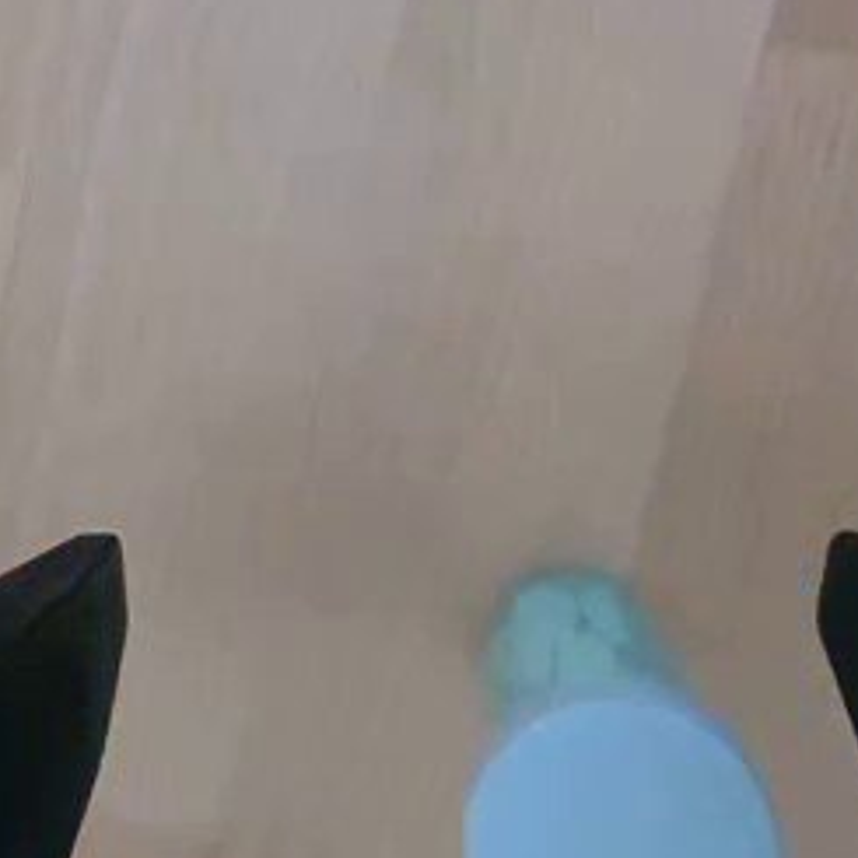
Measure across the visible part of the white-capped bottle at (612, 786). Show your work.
Physical span ≈ 2.4 cm
Edge pixels: (471, 786), (758, 786)
Span in pixels = 758 - 471 = 287 px
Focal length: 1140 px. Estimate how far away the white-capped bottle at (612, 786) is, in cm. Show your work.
Distance = focal length * physical span / span in pixels = 1140 * 2.4 / 287 = 9.5 cm
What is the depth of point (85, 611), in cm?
9.4
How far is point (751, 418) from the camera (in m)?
0.153
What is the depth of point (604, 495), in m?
0.156
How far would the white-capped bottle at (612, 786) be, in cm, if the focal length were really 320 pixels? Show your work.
Distance = focal length * physical span / span in pixels = 320 * 2.4 / 287 = 2.7 cm
